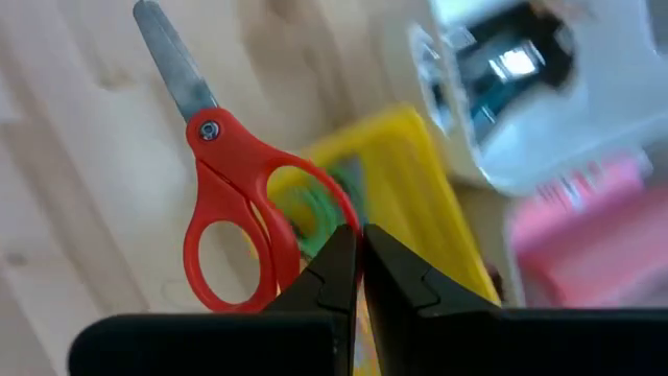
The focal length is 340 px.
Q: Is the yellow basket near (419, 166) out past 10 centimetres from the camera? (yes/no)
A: Yes
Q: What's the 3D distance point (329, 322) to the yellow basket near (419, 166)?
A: 17.6 centimetres
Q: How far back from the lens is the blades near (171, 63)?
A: 10.7 centimetres
